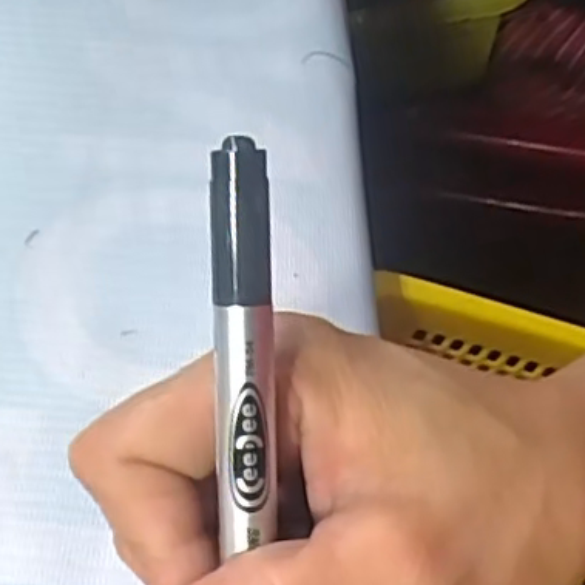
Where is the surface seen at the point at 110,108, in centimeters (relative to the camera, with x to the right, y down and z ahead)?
(-6.7, -6.7, 31.1)

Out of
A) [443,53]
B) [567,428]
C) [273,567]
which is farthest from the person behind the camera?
[443,53]

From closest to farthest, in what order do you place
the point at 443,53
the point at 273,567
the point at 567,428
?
the point at 273,567 < the point at 567,428 < the point at 443,53

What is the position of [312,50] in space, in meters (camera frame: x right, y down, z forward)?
(0.007, -0.094, 0.345)

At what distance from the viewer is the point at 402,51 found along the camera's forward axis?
701 mm

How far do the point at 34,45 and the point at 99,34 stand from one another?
0.026m

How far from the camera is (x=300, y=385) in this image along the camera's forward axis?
0.158 metres

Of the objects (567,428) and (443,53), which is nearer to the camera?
(567,428)

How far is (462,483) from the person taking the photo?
154 millimetres

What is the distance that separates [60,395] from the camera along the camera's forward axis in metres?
0.228

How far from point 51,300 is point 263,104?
0.378 ft

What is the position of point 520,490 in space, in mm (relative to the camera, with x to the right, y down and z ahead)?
(40, 35, 159)

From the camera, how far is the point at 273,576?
0.465 ft

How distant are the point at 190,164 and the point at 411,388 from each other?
0.155m

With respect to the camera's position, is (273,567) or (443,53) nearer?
(273,567)

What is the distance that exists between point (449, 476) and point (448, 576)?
18 millimetres

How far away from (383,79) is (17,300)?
1.711 feet

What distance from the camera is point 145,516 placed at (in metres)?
0.151

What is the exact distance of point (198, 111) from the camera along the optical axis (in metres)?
0.310

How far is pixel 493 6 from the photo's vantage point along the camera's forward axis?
26.00 inches

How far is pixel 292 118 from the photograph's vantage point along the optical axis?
12.43 inches

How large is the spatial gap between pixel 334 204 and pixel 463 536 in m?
0.161
